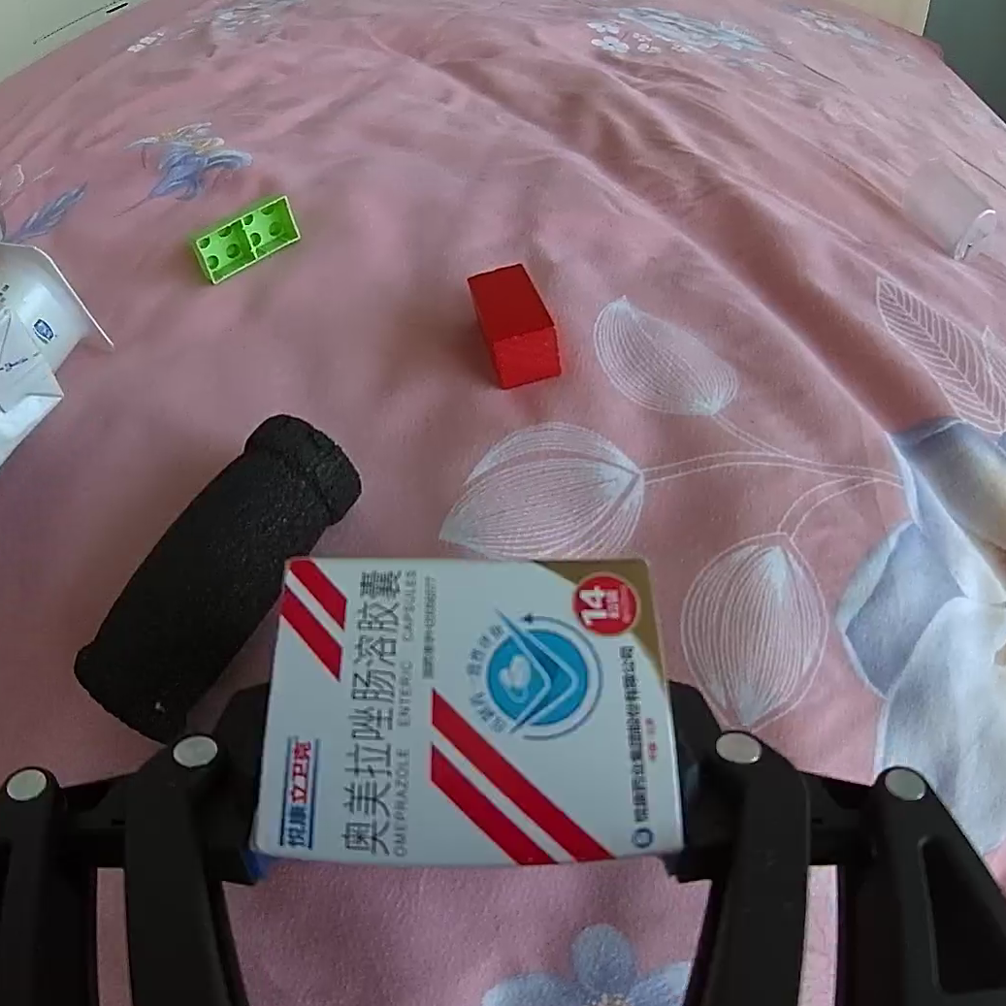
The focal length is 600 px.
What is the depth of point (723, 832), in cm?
6.2
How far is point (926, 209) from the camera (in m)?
0.285
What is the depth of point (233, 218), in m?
0.217
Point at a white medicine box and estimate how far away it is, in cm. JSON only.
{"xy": [471, 711], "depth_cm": 7.1}
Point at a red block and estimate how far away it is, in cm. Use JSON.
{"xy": [515, 325], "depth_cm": 17.5}
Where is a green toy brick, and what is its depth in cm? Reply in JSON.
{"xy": [245, 238], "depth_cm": 22.3}
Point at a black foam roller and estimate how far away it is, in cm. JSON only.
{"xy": [224, 590], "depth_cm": 12.5}
